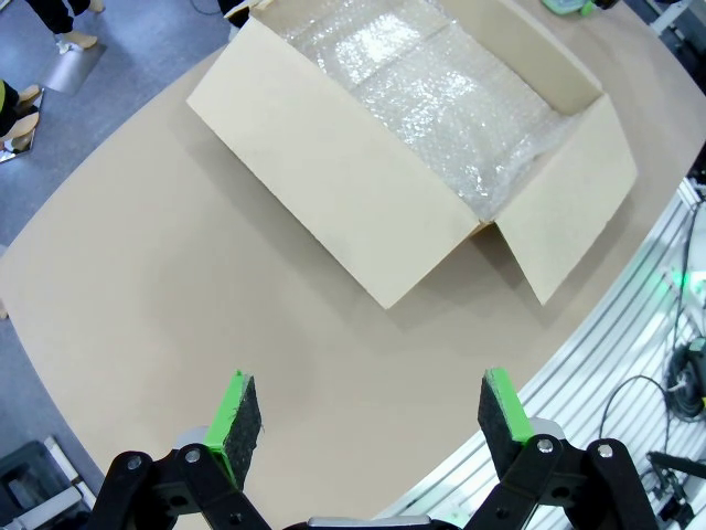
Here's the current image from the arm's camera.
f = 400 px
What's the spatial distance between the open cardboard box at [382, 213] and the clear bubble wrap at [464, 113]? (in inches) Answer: Roughly 8.2 inches.
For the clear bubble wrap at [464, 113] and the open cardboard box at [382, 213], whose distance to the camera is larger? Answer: The clear bubble wrap.
